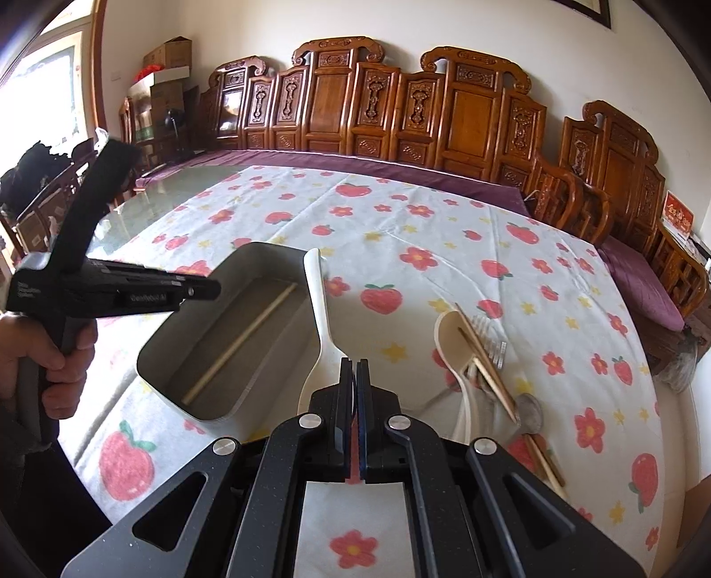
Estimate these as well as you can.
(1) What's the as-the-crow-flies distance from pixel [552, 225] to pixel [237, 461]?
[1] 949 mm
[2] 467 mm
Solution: [1] 949 mm
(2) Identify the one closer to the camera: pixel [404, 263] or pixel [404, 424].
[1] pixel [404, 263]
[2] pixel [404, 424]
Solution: [2] pixel [404, 424]
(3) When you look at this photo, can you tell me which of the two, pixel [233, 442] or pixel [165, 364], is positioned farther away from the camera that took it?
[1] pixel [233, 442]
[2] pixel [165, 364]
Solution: [2] pixel [165, 364]
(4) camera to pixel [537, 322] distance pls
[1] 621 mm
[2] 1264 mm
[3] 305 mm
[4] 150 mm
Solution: [3] 305 mm
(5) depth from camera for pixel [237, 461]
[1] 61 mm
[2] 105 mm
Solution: [1] 61 mm
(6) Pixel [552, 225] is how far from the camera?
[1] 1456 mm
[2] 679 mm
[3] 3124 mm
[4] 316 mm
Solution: [2] 679 mm
